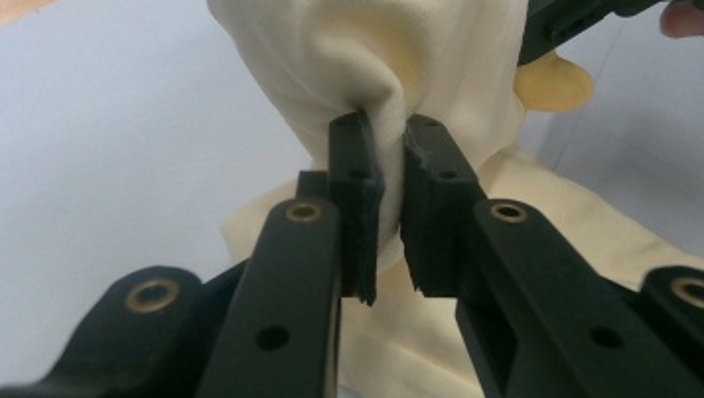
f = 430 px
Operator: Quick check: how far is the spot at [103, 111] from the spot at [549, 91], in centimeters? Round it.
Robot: 21 cm
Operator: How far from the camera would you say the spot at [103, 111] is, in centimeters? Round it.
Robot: 22 cm
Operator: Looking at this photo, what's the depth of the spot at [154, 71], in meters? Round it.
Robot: 0.24 m
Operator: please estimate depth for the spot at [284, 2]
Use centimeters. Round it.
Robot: 8 cm
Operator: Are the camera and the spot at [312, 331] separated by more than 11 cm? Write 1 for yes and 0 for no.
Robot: 0
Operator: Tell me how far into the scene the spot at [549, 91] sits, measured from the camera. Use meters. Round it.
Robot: 0.17 m
